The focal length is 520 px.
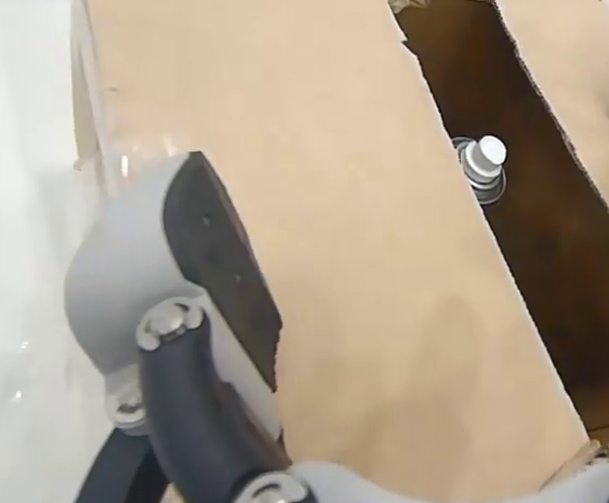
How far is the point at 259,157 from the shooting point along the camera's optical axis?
175mm

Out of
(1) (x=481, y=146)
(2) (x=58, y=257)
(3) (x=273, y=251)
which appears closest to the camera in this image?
(3) (x=273, y=251)

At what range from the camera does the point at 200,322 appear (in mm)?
85

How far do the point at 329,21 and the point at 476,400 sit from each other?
156 millimetres

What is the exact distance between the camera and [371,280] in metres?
0.17

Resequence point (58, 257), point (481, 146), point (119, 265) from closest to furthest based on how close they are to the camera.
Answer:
point (119, 265), point (481, 146), point (58, 257)

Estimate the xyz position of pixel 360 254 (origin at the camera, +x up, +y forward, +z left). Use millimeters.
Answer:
(-1, 173, -18)

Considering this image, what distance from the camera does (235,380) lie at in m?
0.09

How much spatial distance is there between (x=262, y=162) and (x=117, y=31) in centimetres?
6.2

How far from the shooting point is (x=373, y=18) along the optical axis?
0.22m

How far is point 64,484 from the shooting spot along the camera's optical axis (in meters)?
0.27

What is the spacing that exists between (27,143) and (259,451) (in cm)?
29.8

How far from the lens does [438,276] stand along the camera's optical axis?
177 mm

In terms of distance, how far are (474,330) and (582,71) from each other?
18.0cm

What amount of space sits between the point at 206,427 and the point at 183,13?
0.16 metres

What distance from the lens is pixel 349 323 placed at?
16.4 centimetres

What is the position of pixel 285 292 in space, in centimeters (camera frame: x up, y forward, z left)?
(-1.2, 16.2, 0.5)

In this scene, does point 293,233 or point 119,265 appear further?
point 293,233

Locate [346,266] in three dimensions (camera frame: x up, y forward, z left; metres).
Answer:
(-0.005, 0.170, -0.013)

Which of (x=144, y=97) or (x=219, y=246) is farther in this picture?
(x=144, y=97)

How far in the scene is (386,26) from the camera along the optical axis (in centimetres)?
21.7

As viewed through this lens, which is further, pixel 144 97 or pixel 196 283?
pixel 144 97
